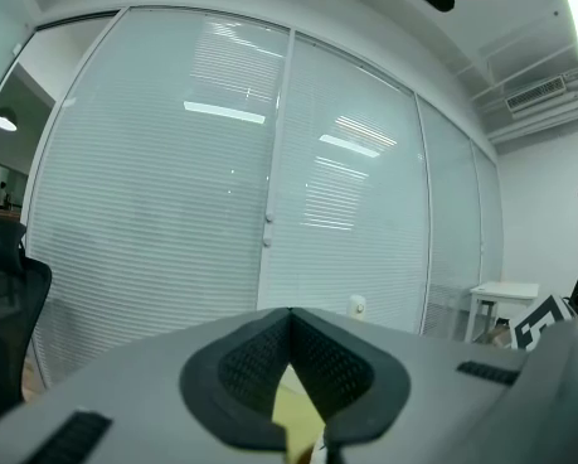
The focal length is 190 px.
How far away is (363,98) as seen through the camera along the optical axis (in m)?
0.921

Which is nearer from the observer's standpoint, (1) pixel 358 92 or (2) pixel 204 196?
(2) pixel 204 196

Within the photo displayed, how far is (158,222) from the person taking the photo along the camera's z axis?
596mm

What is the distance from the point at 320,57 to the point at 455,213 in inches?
57.72

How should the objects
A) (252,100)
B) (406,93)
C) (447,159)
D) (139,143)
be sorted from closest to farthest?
1. (139,143)
2. (252,100)
3. (406,93)
4. (447,159)

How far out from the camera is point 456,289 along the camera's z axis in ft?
3.945

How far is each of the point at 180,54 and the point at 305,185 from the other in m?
0.863

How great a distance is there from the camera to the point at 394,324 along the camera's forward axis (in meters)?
0.949

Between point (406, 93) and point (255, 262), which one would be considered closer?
point (255, 262)

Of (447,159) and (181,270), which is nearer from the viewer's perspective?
(181,270)

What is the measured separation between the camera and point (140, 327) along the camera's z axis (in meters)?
0.555

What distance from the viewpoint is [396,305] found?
952 millimetres

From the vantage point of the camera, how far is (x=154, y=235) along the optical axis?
0.590m

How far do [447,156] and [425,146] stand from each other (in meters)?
0.375

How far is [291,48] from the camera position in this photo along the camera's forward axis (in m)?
0.778

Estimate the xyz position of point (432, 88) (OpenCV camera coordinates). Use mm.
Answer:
(1369, -1320, 1249)

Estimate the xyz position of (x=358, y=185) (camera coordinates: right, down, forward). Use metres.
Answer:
(0.339, -0.222, 0.877)

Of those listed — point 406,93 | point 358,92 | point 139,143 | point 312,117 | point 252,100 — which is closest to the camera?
point 139,143

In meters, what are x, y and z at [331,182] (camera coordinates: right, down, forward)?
(0.195, -0.225, 0.829)

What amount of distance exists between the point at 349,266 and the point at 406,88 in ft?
4.609

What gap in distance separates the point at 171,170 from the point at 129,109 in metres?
0.346

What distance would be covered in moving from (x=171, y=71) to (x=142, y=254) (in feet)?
2.567

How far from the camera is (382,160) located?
94.1 centimetres
